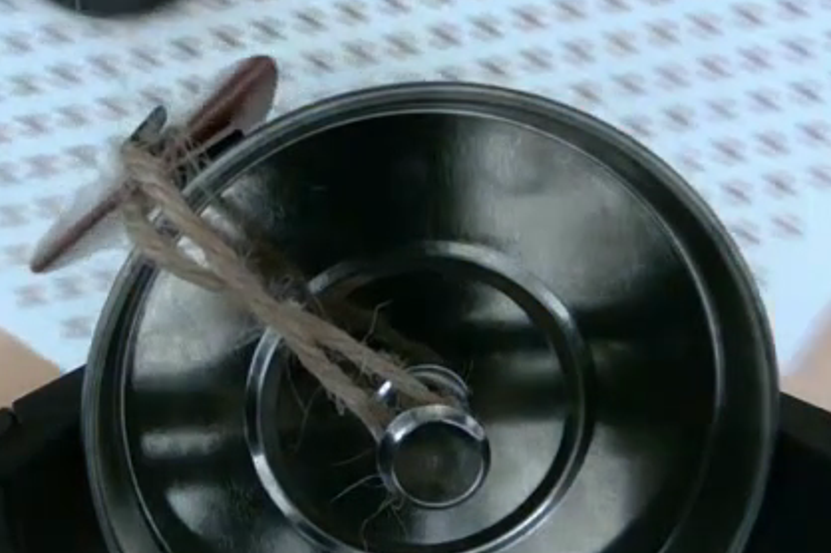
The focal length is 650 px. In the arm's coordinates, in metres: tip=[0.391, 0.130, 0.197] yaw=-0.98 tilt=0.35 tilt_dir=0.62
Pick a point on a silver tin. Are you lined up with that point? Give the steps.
Silver tin: pixel (430, 341)
Where the gripper would land: (395, 359)
Gap right in the image: about 0.003 m
Gap up in the image: about 0.006 m
Image right, in the arm's axes = (cos(yaw), sin(yaw)) = (cos(-0.98), sin(-0.98)) = (0.557, -0.830)
Image up, in the arm's axes = (-sin(yaw), cos(yaw)) = (0.830, 0.557)
Move = gap right * image right + gap up * image up = 0.003 * (0.557, -0.830) + 0.006 * (0.830, 0.557) = (0.007, 0.001) m
New position = tip + move = (0.391, 0.130) + (0.007, 0.001) = (0.398, 0.131) m
Distance to move = sqrt(0.007^2 + 0.001^2) = 0.007 m
Lined up (within 0.02 m)? 0.007 < 0.02, so yes
